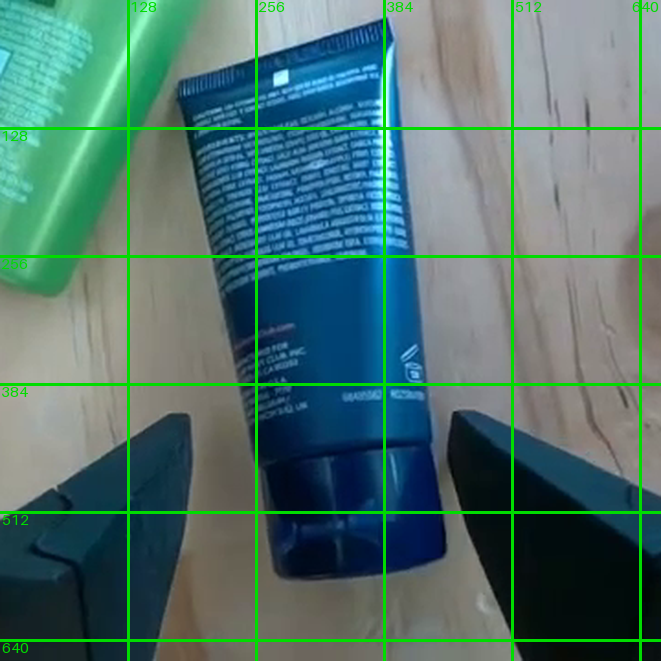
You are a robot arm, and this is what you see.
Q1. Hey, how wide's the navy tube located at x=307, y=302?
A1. 3.3 cm

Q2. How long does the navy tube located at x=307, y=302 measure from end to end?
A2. 9.6 cm

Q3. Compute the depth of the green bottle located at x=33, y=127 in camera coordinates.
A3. 10.9 cm

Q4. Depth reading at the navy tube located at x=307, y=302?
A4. 9.8 cm

